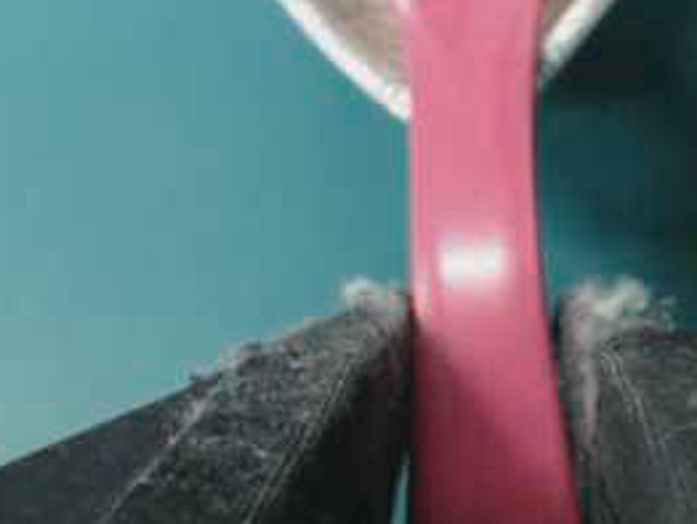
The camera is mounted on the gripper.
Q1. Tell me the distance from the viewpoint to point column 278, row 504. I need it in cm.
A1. 10.2 centimeters

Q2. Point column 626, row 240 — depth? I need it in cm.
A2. 21.7 centimeters

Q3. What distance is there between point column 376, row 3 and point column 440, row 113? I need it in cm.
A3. 5.0 centimeters

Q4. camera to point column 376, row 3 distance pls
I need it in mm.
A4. 222 millimeters

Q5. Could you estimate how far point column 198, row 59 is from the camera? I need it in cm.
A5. 24.8 centimeters

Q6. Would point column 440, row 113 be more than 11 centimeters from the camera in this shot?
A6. Yes

